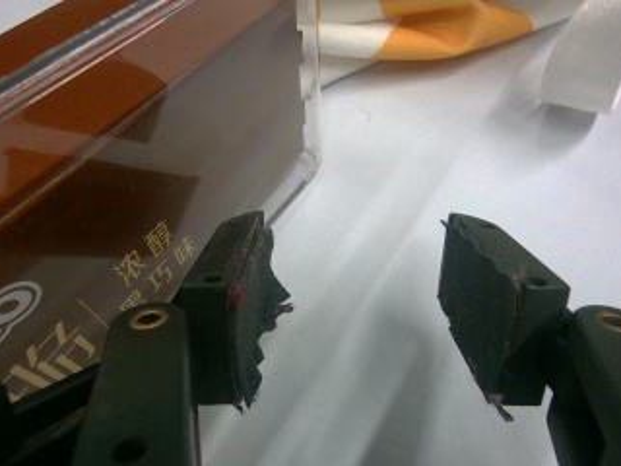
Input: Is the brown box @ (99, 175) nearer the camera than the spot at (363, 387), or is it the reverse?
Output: the brown box @ (99, 175)
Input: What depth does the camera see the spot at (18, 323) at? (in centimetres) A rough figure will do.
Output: 7 cm
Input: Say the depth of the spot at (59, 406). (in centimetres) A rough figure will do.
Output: 6 cm
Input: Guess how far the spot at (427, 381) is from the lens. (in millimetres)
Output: 109 mm
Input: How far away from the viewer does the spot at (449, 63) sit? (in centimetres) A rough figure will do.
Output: 19 cm
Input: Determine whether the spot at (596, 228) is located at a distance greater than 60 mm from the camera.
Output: yes
